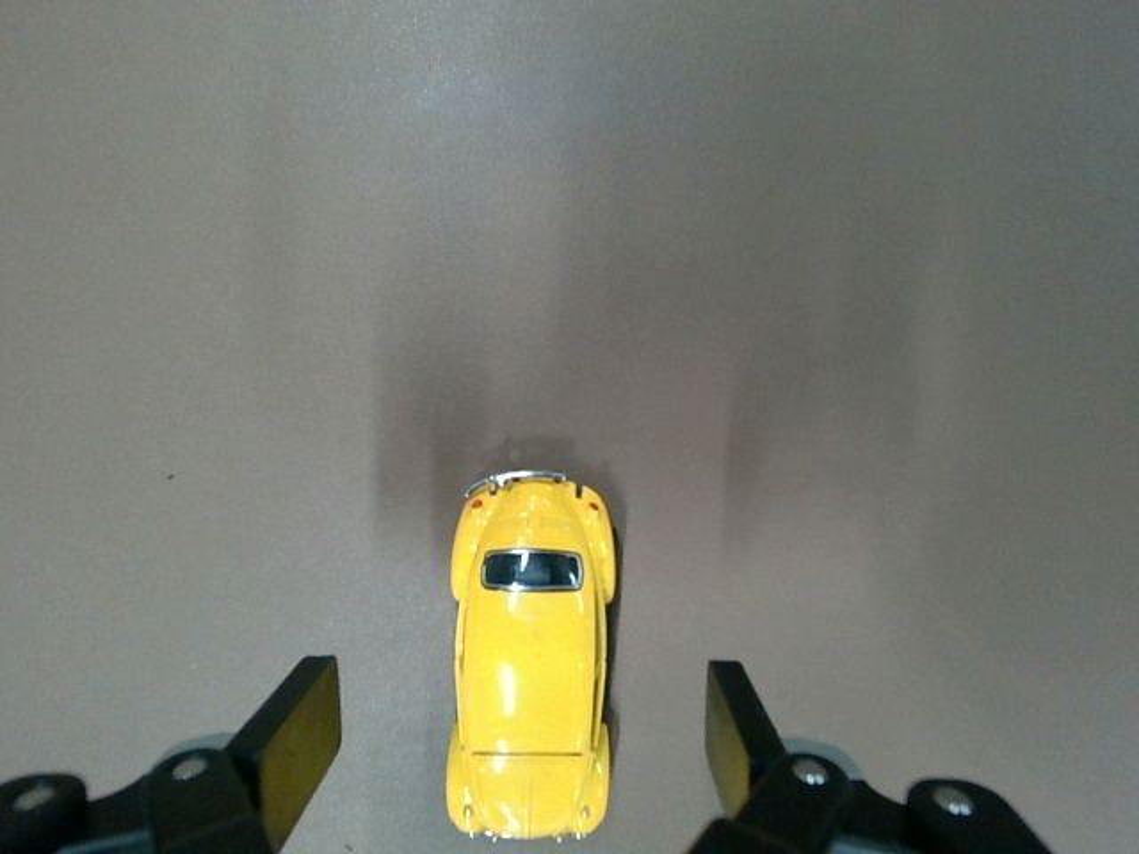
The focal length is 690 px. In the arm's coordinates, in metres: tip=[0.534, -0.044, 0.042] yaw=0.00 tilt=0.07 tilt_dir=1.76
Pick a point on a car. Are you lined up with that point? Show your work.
Car: at (529, 685)
Where the gripper would land: (534, 648)
Error right in the image ≈ -0.001 m
Error up in the image ≈ -0.011 m
Image right, in the arm's axes = (cos(yaw), sin(yaw)) = (cos(0.00), sin(0.00)) = (1.000, 0.000)
Image up, in the arm's axes = (-sin(yaw), cos(yaw)) = (0.000, 1.000)
Move = error right × image right + error up × image up = -0.001 × (1.000, 0.000) + (-0.011) × (0.000, 1.000) = (-0.001, -0.011) m
New position = tip + move = (0.534, -0.044) + (-0.001, -0.011) = (0.533, -0.055) m
Distance to move = √((-0.001)² + (-0.011)²) = 0.011 m
Lined up (within 0.02 m)? 0.011 < 0.02, so yes
